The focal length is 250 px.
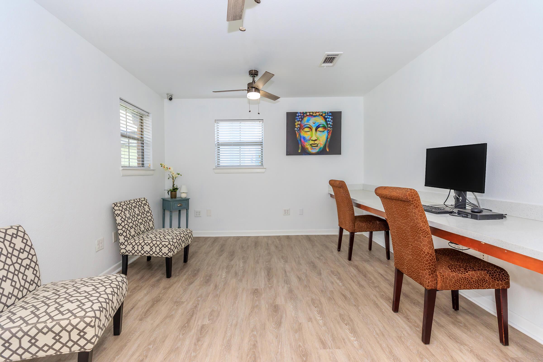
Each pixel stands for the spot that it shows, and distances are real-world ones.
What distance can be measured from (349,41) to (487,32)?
1.05 metres

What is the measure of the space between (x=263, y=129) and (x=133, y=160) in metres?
2.03

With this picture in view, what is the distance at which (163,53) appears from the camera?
256 cm

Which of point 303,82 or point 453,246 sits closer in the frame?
point 453,246

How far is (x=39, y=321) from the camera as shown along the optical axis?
1.17 metres

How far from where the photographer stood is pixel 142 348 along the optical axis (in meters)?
1.57

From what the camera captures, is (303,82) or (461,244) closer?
(461,244)

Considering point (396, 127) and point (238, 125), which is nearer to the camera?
point (396, 127)

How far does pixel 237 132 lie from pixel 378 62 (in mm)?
2371

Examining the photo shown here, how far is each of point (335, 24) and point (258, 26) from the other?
654 millimetres

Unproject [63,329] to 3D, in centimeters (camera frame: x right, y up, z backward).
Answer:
(-99, -71, -119)

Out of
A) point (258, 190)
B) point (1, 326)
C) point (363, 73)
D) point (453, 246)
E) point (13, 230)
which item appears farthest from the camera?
point (258, 190)

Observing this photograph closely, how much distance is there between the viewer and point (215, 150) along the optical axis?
4.25m

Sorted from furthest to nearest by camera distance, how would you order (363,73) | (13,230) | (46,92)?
(363,73), (46,92), (13,230)

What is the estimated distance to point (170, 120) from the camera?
4.23 metres

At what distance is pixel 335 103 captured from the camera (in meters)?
4.24

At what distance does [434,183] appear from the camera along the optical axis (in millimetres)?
2246

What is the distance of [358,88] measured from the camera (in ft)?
12.5

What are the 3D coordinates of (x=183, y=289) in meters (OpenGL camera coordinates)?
(-0.83, -1.03, -2.35)

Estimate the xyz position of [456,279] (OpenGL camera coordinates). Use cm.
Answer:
(112, -59, -151)

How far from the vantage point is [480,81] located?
79.7 inches

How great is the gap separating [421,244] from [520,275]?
0.85 meters

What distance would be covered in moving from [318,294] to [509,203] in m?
1.62
